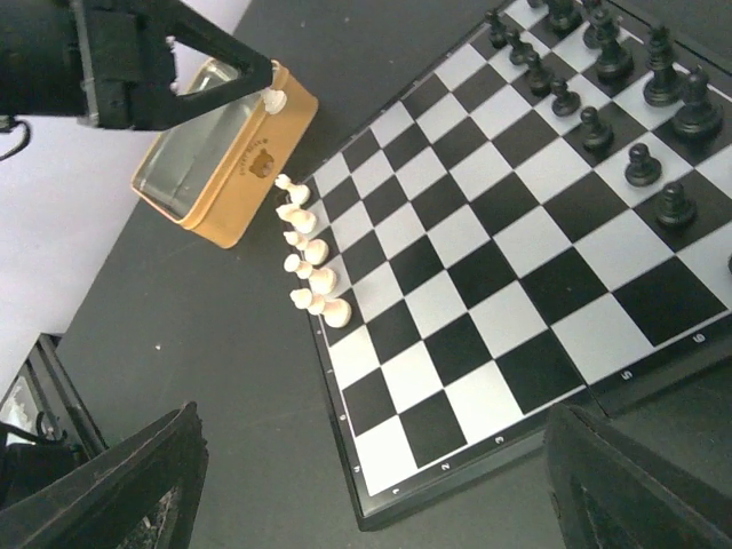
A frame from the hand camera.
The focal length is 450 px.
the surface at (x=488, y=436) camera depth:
219 mm.
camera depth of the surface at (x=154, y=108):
216 mm.
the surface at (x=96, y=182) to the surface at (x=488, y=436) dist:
673 mm.
